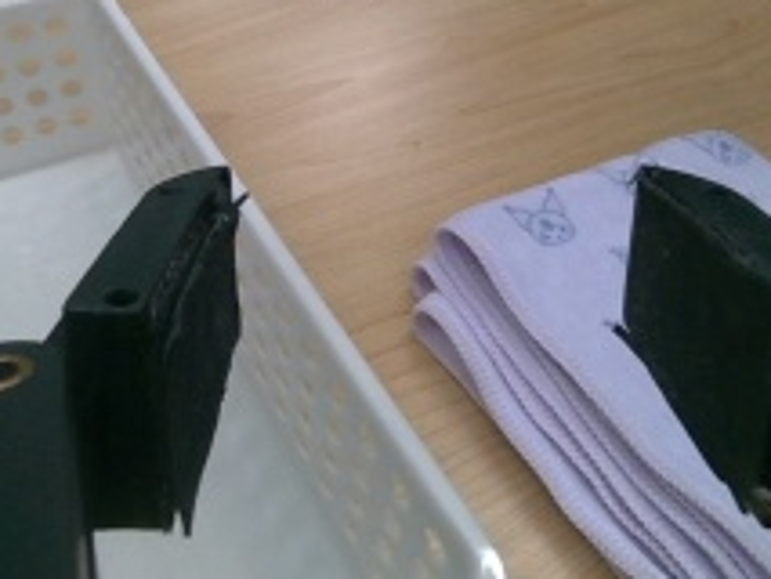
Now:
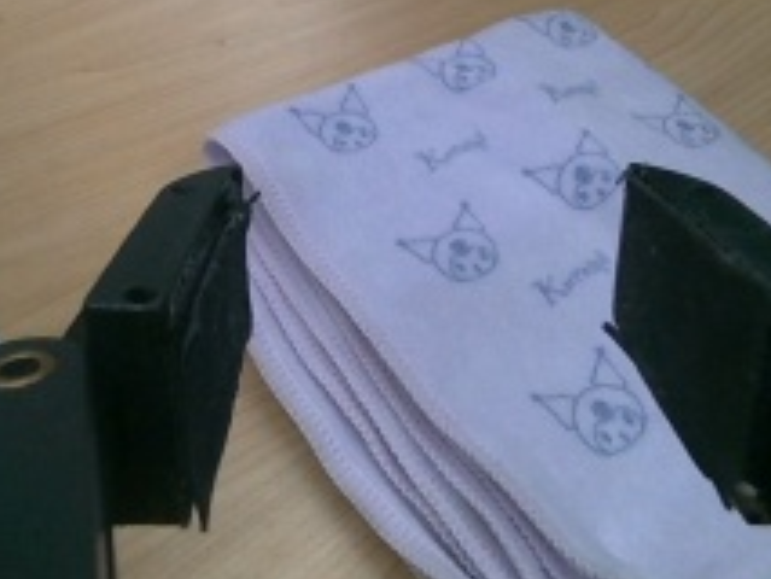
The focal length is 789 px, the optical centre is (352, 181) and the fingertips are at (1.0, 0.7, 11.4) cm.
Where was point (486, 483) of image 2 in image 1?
[706, 524]
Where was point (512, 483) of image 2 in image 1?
[731, 524]
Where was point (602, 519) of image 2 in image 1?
out of view
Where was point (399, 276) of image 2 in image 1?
[610, 351]
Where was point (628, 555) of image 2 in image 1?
out of view
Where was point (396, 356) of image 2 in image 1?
[618, 416]
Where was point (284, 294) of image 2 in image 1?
[511, 361]
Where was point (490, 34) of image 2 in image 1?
[660, 150]
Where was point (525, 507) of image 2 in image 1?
[745, 544]
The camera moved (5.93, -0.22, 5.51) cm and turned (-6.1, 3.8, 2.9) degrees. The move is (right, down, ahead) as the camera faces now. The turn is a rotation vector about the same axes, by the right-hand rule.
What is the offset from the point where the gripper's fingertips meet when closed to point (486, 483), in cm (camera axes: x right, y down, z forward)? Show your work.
In image 1: (706, 524)
Lens distortion: small
Without the rotation = (706, 524) rotated by (6.1, -3.8, -2.9) degrees = (647, 405)
Shift in x = 647 - 486 = 161 px
Pixels from centre = 647 - 352 = 295 px
Depth = (focal length * move right - pixels from centre * move ahead) / shift = (789 * 5.93 - 295 * 5.51) / 161 = (4678.77 - 1625.45) / 161 = 3053.32 / 161 = 19.0 cm
Right of the camera = (x - centre x) * depth / focal length = (486 - 352) * 19.0 / 789 = 3.2 cm
Down from the camera = (y - centre y) * depth / focal length = (483 - 181) * 19.0 / 789 = 7.3 cm
From the fingertips = (right, down, depth) - fingertips = (3.2, 7.3, 19.0) - (1.0, 0.7, 11.4) = (2.2, 6.6, 7.6) cm
Between the fingers? no
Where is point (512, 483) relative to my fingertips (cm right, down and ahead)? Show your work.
In image 1: (731, 524)
Lens distortion: small
Without the rotation = (731, 524) rotated by (6.1, -3.8, -2.9) degrees = (669, 403)
Shift in x = 669 - 512 = 157 px
Pixels from centre = 669 - 352 = 317 px
Depth = (focal length * move right - pixels from centre * move ahead) / shift = (789 * 5.93 - 317 * 5.51) / 157 = (4678.77 - 1746.67) / 157 = 2932.1 / 157 = 18.7 cm
Right of the camera = (x - centre x) * depth / focal length = (512 - 352) * 18.7 / 789 = 3.8 cm
Down from the camera = (y - centre y) * depth / focal length = (483 - 181) * 18.7 / 789 = 7.2 cm
From the fingertips = (right, down, depth) - fingertips = (3.8, 7.2, 18.7) - (1.0, 0.7, 11.4) = (2.8, 6.5, 7.3) cm
Between the fingers? no
